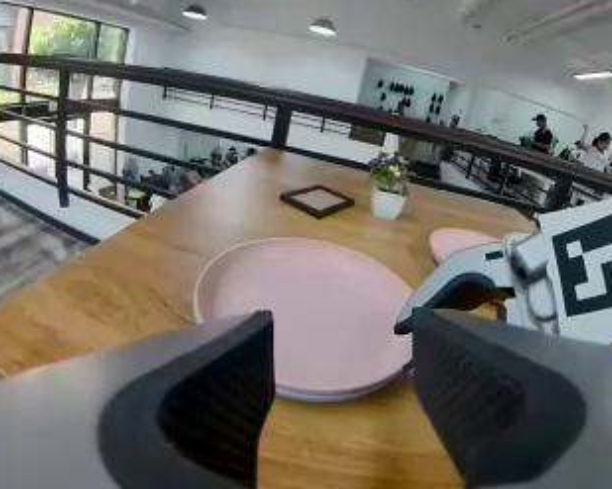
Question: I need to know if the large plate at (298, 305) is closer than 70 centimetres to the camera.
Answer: Yes

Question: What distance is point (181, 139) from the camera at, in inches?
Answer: Approximately 206.9 inches

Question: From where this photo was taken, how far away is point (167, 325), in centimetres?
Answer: Approximately 30.9 centimetres

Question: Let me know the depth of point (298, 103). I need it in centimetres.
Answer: Approximately 106.8 centimetres

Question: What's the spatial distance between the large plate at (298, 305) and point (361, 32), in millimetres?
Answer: Approximately 6183 millimetres

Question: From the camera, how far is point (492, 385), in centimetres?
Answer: Approximately 6.0 centimetres

